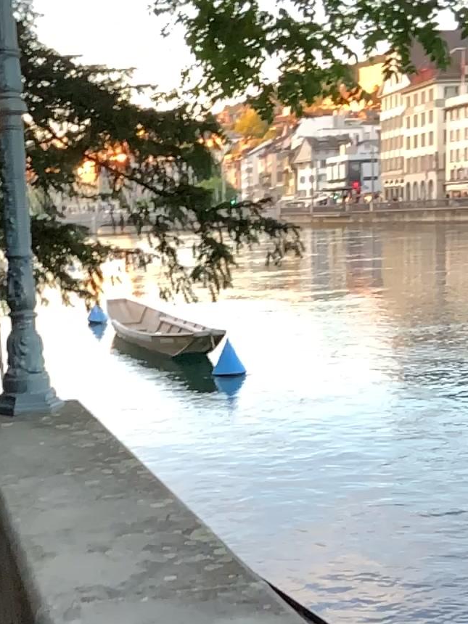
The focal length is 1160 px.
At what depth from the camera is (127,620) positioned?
76.4 inches

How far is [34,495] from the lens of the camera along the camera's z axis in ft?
9.30

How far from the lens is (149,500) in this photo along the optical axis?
2.77 meters

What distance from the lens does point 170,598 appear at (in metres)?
2.05
